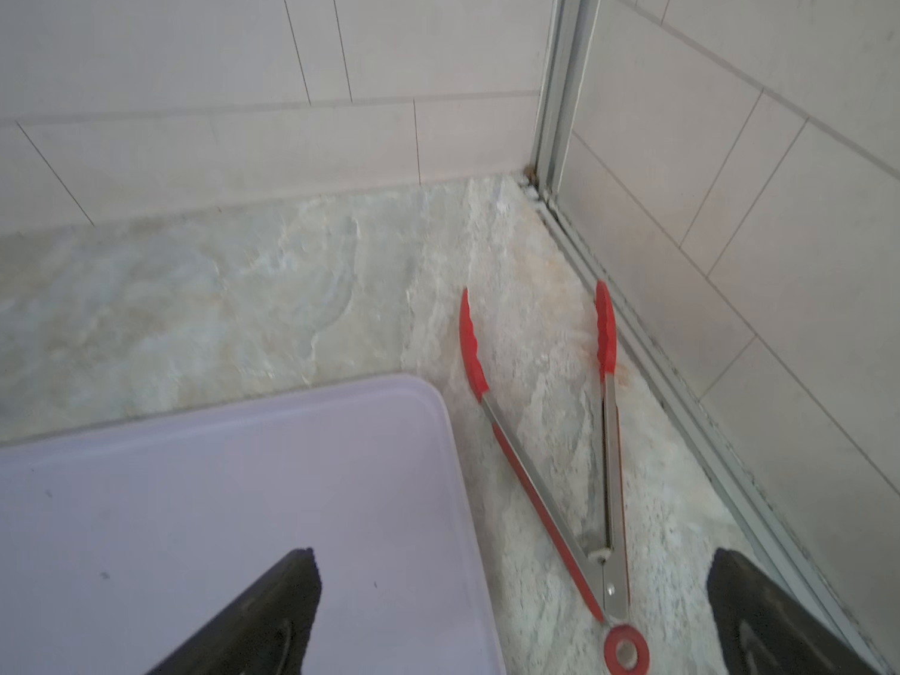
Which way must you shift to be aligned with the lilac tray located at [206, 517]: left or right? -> Left, that's it.
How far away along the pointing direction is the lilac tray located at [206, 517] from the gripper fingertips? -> I'd say 10.3 centimetres.
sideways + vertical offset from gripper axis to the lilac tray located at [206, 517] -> Shift 16.9 centimetres left and 9.5 centimetres down.
